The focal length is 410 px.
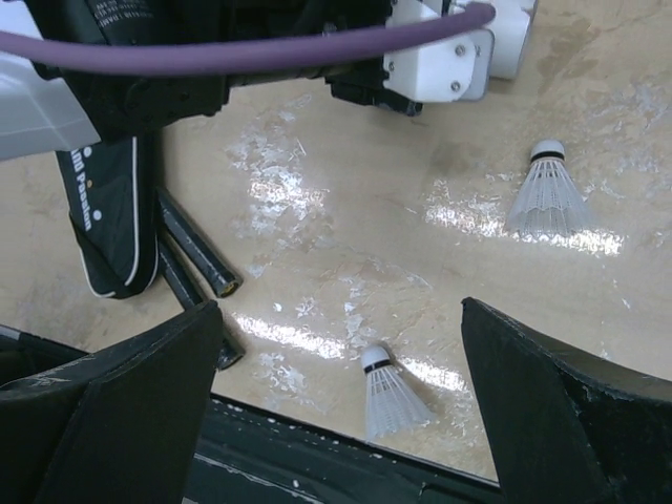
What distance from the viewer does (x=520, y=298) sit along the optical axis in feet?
1.185

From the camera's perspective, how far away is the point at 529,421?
94 mm

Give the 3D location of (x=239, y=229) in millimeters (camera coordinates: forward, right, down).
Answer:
(453, -114, -32)

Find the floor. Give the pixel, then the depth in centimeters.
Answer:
(336, 347), 41.0 centimeters

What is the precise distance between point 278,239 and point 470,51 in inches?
10.35

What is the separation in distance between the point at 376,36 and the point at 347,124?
0.276m

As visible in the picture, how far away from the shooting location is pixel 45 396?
0.063 meters

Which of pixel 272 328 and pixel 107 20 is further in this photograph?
pixel 272 328

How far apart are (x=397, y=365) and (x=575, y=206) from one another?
205 millimetres

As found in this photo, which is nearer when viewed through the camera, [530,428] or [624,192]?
[530,428]

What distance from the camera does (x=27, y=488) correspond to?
6.2cm

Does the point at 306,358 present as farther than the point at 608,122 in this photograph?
Yes

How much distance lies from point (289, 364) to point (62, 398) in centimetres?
37.0

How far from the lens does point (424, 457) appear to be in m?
0.377

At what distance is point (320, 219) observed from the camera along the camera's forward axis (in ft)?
1.390

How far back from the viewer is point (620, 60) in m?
0.348

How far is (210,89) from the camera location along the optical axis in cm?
23.2

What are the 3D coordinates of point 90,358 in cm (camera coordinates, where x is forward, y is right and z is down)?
(9.1, -5.6, 2.2)
